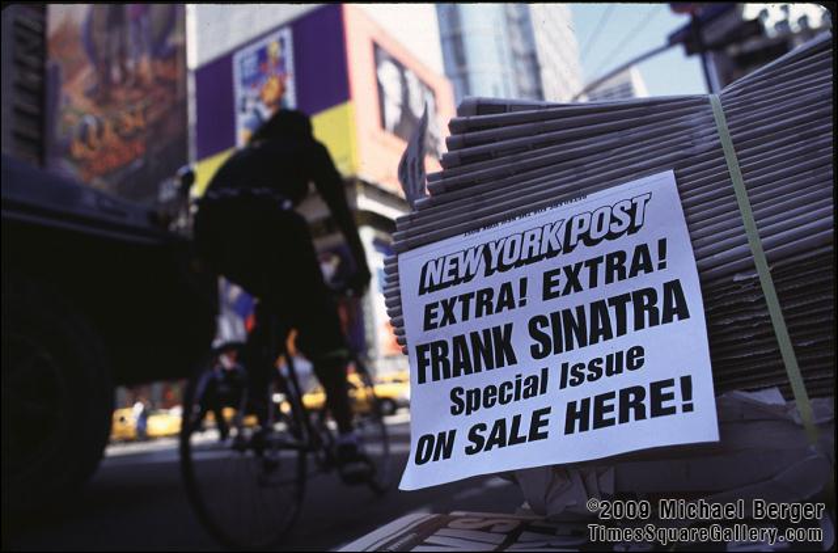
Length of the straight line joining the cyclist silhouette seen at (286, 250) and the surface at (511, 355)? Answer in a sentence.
distance from the cyclist silhouette seen at (286, 250) to the surface at (511, 355) is roughly 1.69 m
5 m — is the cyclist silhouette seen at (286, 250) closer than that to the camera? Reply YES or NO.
YES.
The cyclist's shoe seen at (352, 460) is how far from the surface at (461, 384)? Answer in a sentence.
The vector from the surface at (461, 384) to the cyclist's shoe seen at (352, 460) has a length of 1.88 m.
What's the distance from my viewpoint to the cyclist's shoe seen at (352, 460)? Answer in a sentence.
The cyclist's shoe seen at (352, 460) appears at a camera distance of 3.09 m.
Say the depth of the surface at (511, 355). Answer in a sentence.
From where the picture was taken, the surface at (511, 355) is about 1.29 m away.
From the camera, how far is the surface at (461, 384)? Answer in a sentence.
The camera sees the surface at (461, 384) at a depth of 1.32 m.
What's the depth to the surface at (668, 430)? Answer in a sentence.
The surface at (668, 430) has a depth from the camera of 1.15 m.
